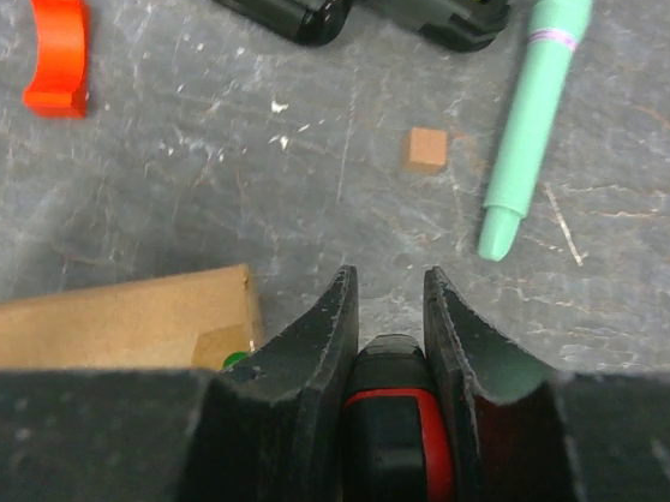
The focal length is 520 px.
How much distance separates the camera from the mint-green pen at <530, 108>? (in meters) roughly 0.377 meters
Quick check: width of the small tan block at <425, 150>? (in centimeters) roughly 3.1 centimeters
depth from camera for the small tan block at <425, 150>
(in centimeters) roughly 35.6 centimeters
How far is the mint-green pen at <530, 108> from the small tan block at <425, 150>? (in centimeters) roughly 8.7 centimeters
